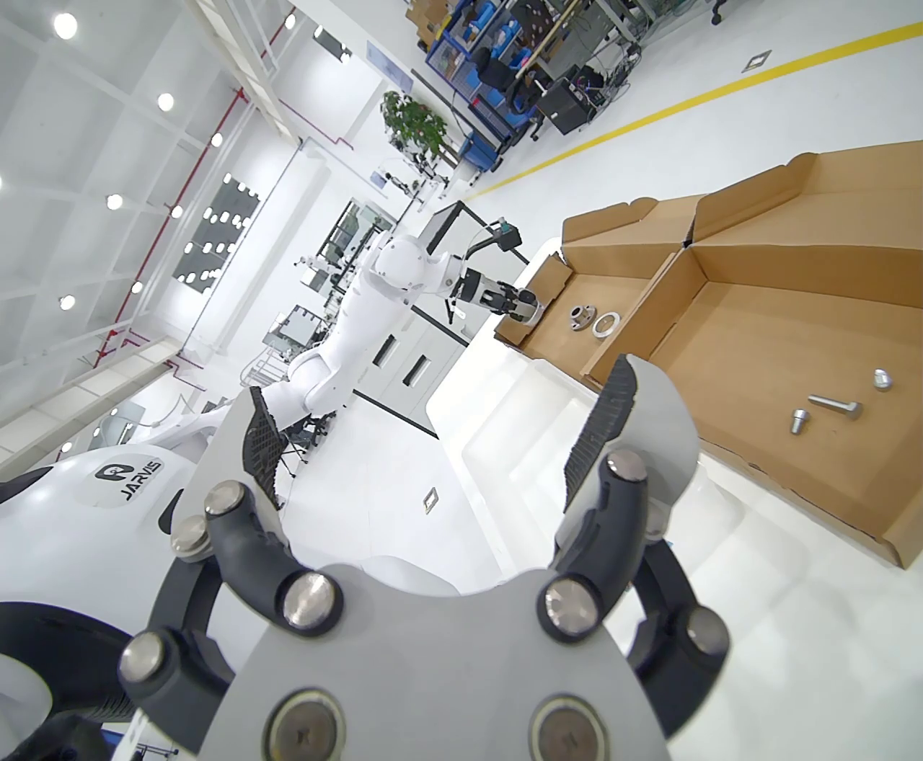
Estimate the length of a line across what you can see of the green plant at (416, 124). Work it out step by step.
Real size ≈ 94.9 cm
Edge pixels: (382, 113), (445, 134)
Size in pixels = √((445 − 382)² + (134 − 113)²) = 66 px
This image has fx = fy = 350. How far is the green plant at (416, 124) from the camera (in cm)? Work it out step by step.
Distance = focal length × real size ÷ size in pixels = 350 × 94.9 ÷ 66 = 503.3 cm
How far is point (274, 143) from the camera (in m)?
5.16
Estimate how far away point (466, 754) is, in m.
0.04
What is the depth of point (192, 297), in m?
5.54
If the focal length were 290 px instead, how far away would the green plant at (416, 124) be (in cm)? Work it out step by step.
Distance = focal length × real size ÷ size in pixels = 290 × 94.9 ÷ 66 = 417.0 cm
